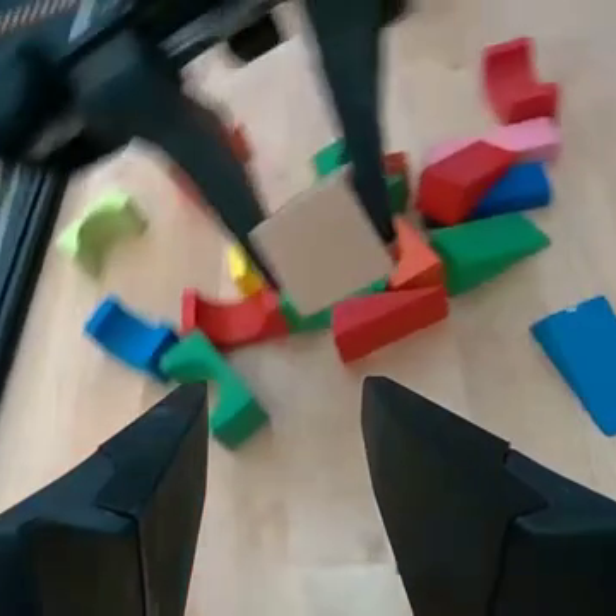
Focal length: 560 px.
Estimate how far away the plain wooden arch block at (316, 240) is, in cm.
15.6
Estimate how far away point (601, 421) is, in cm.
25.0
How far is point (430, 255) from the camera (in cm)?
29.7
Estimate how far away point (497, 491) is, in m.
0.06
